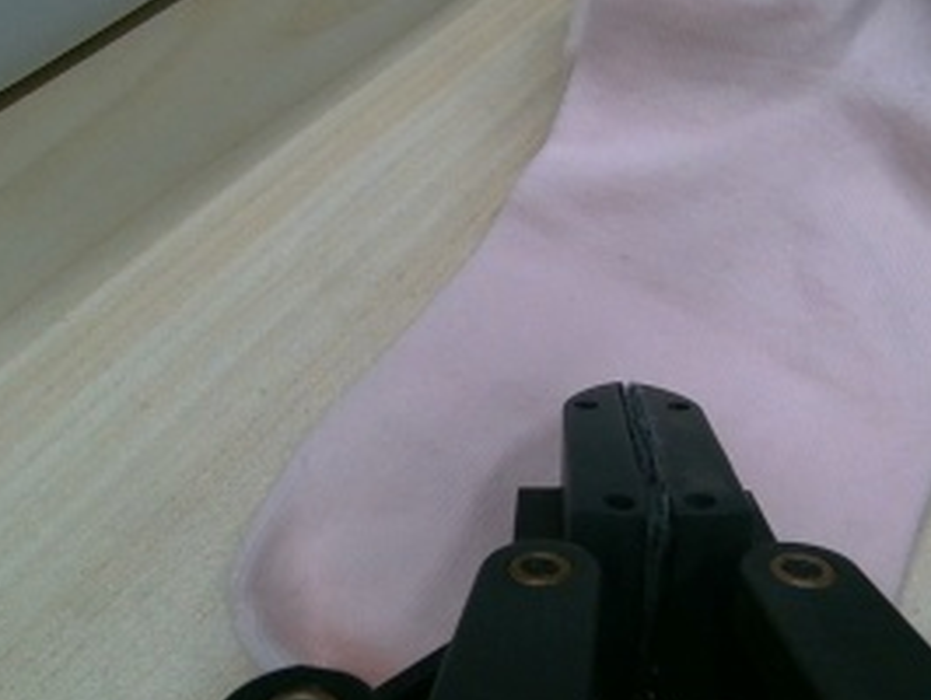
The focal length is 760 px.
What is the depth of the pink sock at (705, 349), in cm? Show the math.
Physical size ≈ 8.3 cm
Edges: (502, 219), (926, 492)
Size in the image = √((926 - 502)² + (492 - 219)²) = 504 px
Distance from the camera = focal length · physical size / size in the image = 760 · 8.3 / 504 = 12.5 cm
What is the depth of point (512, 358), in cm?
11.7
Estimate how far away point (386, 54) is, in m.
0.148
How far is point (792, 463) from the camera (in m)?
0.118
